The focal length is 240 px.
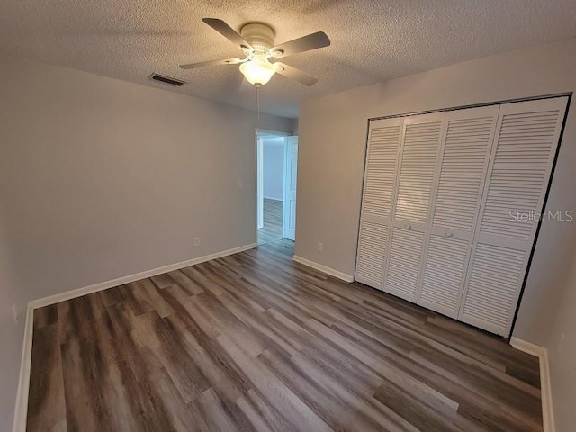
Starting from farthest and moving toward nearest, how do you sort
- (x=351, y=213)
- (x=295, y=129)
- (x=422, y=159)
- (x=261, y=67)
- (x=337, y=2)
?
(x=295, y=129), (x=351, y=213), (x=422, y=159), (x=261, y=67), (x=337, y=2)

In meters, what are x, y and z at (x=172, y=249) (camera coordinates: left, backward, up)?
(1.55, -3.21, -0.45)

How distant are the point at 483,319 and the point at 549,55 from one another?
2.08 metres

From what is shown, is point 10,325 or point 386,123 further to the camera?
point 386,123

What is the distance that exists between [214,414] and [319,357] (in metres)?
0.79

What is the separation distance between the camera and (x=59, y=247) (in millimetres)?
2367

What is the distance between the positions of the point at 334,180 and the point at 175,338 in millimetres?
2344

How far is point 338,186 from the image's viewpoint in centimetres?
298

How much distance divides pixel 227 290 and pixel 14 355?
1622mm

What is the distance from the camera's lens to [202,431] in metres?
1.29

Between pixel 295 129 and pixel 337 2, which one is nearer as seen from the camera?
pixel 337 2

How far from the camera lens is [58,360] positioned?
5.60ft

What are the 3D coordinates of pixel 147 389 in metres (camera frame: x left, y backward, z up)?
(0.89, -1.52, -1.10)

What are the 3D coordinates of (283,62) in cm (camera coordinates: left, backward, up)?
(4, -209, 134)

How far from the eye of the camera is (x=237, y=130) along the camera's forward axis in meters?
3.59

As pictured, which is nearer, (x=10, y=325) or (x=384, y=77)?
(x=10, y=325)

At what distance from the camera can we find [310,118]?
315 centimetres

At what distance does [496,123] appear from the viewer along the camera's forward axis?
1893mm

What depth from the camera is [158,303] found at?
2451 millimetres

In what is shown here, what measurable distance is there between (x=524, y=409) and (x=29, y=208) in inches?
159

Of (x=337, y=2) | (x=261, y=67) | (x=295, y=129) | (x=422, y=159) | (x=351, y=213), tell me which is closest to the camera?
(x=337, y=2)

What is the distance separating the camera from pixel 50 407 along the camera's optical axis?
1381 millimetres

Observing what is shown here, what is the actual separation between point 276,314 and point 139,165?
227 centimetres
